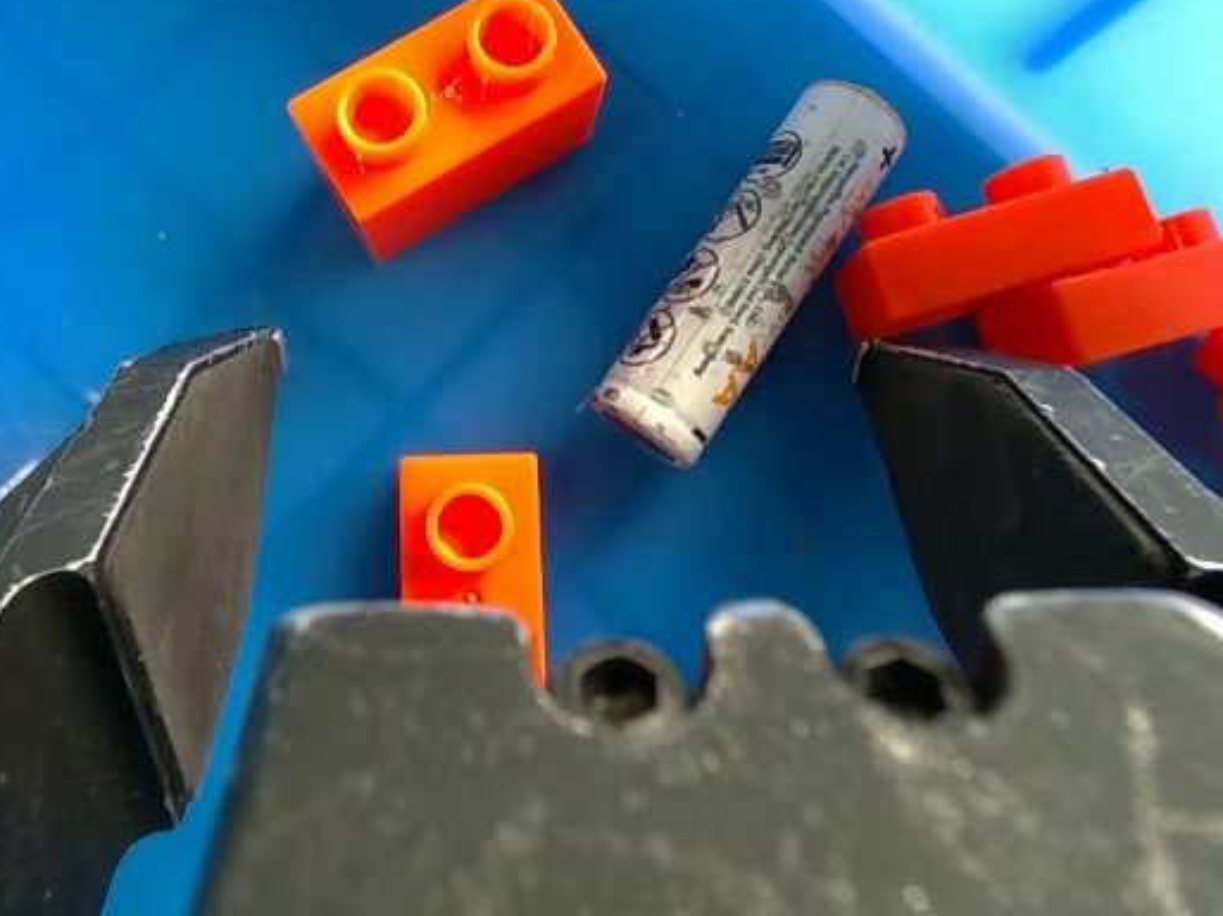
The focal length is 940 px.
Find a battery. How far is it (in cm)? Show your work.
Position in the image: (753, 272)
Edge pixels: (707, 232), (802, 297)
Size in pixels = sqrt((802 - 707)^2 + (297 - 232)^2) = 115 px
Real size: about 1.3 cm
Depth = focal length * real size / size in pixels = 940 * 1.3 / 115 = 10.6 cm
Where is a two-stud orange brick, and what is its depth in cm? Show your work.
Position in the image: (450, 105)
Edge pixels: (332, 183), (583, 38)
Size in pixels = sqrt((583 - 332)^2 + (183 - 38)^2) = 290 px
Real size: about 3.1 cm
Depth = focal length * real size / size in pixels = 940 * 3.1 / 290 = 10.0 cm
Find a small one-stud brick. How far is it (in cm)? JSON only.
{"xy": [469, 529], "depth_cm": 9.9}
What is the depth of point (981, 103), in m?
0.116
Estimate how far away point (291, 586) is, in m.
0.106
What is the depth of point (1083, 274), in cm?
9.9
